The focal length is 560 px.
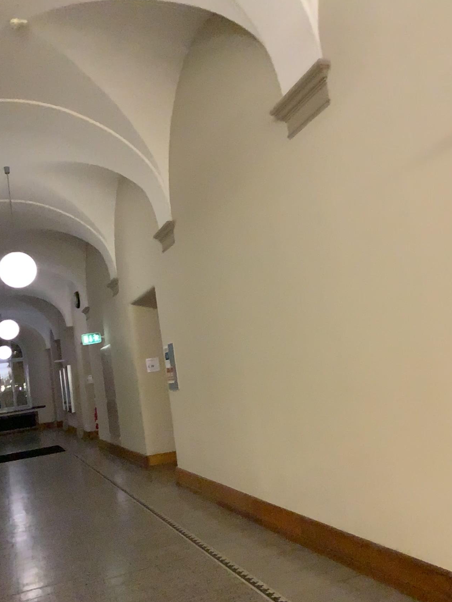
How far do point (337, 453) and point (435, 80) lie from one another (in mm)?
2405

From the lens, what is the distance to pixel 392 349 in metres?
3.25

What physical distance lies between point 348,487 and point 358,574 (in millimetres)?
533

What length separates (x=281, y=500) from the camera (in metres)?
4.65

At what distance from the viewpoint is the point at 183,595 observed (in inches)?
141

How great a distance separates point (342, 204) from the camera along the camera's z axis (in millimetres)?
3579

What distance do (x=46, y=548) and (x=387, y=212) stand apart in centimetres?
397

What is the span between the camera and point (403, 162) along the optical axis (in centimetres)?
304

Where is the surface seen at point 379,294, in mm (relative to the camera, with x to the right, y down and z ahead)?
(906, -38, 3324)

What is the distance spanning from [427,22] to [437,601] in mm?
2994

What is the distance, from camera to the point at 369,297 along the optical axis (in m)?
3.42

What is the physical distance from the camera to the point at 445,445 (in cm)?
292

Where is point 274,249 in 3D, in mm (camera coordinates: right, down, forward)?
(379, -408, 4459)

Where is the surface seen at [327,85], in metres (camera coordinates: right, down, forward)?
(0.65, -1.39, 3.64)

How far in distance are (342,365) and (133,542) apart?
98.0 inches

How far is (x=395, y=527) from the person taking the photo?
131 inches

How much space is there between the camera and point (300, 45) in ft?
12.9

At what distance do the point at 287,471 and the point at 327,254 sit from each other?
1862 mm
